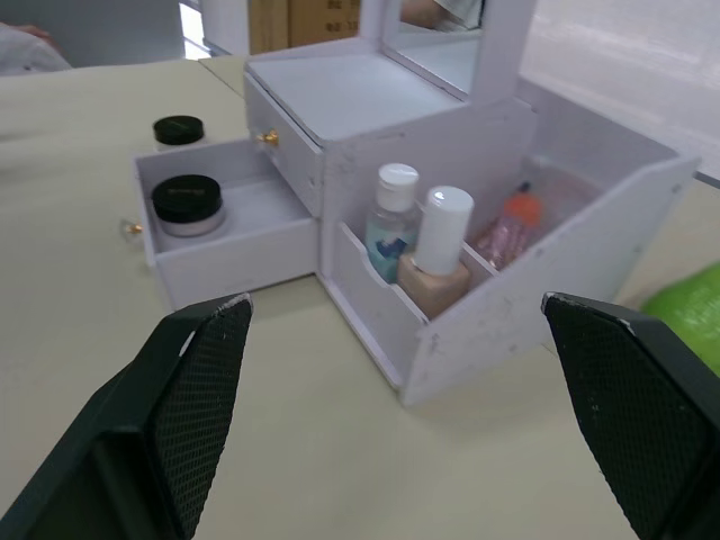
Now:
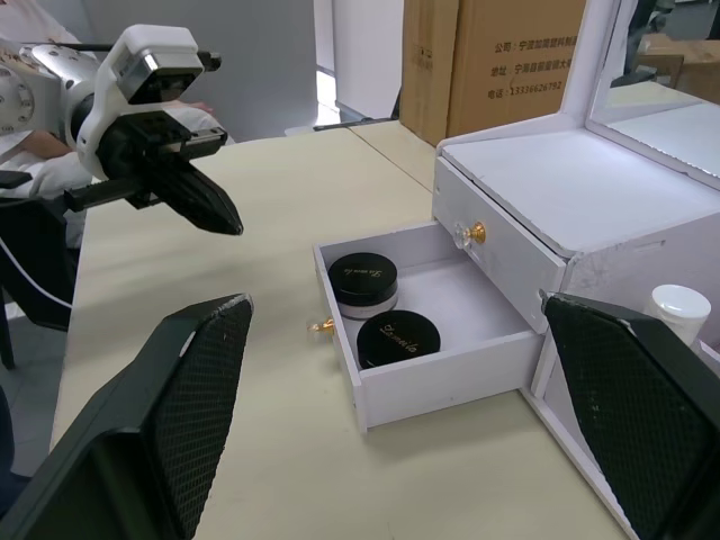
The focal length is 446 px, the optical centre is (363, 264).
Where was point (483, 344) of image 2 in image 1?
[269, 229]
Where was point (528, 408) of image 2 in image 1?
[321, 289]
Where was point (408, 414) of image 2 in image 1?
[213, 297]
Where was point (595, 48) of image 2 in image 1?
out of view
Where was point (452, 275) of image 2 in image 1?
[269, 187]
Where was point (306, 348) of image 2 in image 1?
[125, 254]
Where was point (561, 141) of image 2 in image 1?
[355, 61]
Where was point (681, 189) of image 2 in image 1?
[430, 98]
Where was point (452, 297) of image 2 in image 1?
[267, 204]
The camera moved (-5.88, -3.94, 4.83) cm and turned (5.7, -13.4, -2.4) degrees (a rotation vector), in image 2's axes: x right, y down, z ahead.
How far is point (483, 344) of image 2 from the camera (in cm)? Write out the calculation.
Match in image 1: (269, 229)
Lens distortion: small
Without the rotation = (269, 229) rotated by (-5.7, 13.4, 2.4) degrees = (375, 272)
Disparity in x = 375 - 483 = -108 px
Pixels from centre = 375 - 363 = 12 px
Depth = (focal length * move right - pixels from centre * move ahead) / disparity = (446 * (-5.88) - 12 * 4.83) / (-108) = (-2622.48 - 57.96) / (-108) = -2680.44 / (-108) = 24.8 cm
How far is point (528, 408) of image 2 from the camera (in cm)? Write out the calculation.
Match in image 1: (321, 289)
Lens distortion: small
Without the rotation = (321, 289) rotated by (-5.7, 13.4, 2.4) degrees = (424, 335)
Disparity in x = 424 - 528 = -104 px
Pixels from centre = 424 - 363 = 61 px
Depth = (focal length * move right - pixels from centre * move ahead) / disparity = (446 * (-5.88) - 61 * 4.83) / (-104) = (-2622.48 - 294.63) / (-104) = -2917.11 / (-104) = 28.0 cm
